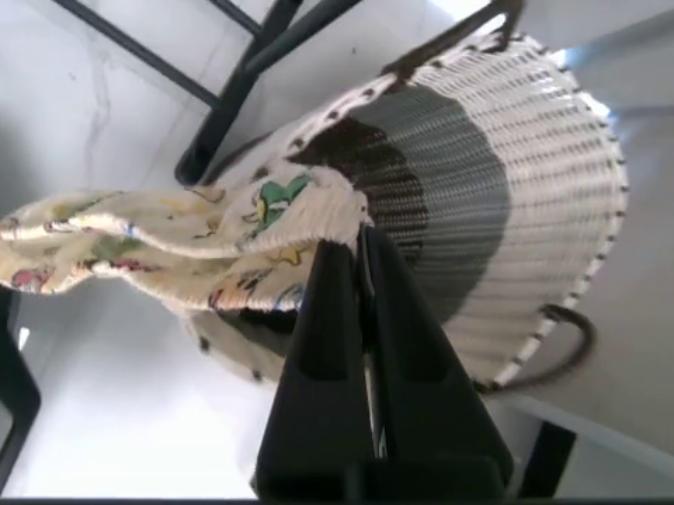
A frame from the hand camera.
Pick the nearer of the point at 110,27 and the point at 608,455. The point at 110,27, it seems.
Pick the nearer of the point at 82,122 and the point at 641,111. The point at 82,122, it seems.
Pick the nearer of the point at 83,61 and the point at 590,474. The point at 83,61, it seems.
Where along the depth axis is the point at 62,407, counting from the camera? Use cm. I'd estimate 67.3 cm.
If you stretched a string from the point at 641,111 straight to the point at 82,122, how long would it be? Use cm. roughly 124.9 cm
